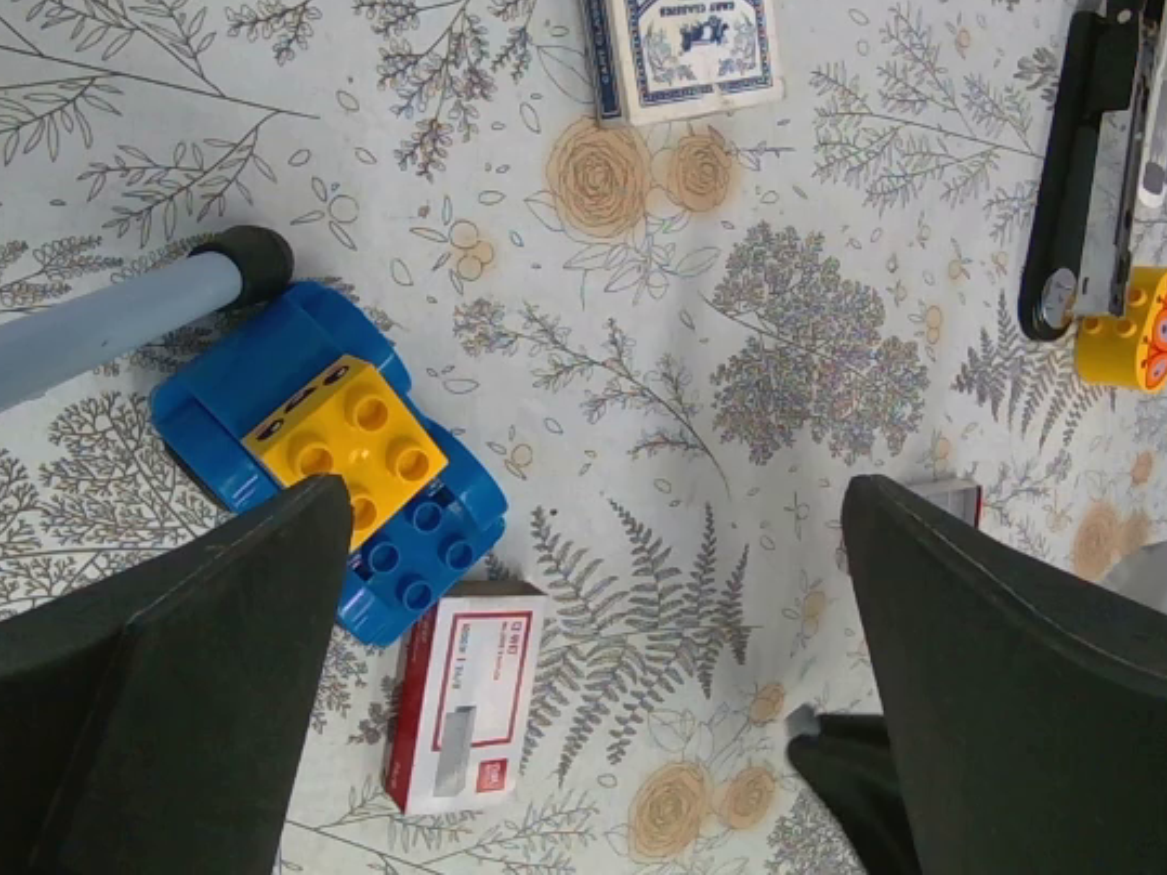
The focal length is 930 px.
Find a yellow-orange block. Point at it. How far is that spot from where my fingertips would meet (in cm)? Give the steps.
Where the fingertips would meet: pixel (601, 482), depth ≈ 14.9 cm
Yellow-orange block: pixel (345, 429), depth ≈ 20.7 cm
Forward = object depth − fingertip depth = 20.7 − 14.9 = 5.8 cm
Right of the fingertips ≈ -5.8 cm
Down from the fingertips ≈ -0.4 cm
Distance = √(forward² + right² + down²) = √(5.8² + (-5.8)² + (-0.4)²) = 8.2 cm
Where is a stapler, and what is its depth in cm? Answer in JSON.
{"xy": [1155, 46], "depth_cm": 41.9}
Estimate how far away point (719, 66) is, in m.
0.30
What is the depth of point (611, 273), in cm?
30.8
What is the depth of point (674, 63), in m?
0.29
